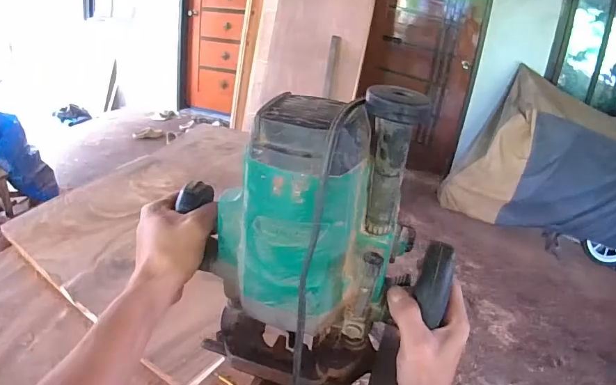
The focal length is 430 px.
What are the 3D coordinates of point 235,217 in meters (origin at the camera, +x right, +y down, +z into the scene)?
(-0.063, 0.021, 0.370)

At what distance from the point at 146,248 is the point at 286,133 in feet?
0.593

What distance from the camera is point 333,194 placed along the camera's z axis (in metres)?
0.302

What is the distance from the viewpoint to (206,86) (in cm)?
440.8

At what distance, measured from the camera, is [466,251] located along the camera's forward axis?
9.552 ft

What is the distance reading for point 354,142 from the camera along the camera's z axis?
29.7cm

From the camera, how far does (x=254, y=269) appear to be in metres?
0.347

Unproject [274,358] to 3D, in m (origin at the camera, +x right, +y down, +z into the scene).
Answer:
(-0.032, 0.161, 0.395)

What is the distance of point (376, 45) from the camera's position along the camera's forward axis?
3.122 m

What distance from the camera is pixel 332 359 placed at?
38.7 centimetres

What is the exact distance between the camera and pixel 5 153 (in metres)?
2.092

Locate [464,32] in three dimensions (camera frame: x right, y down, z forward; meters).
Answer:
(1.248, -1.314, 3.104)

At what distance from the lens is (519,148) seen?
8.904 ft
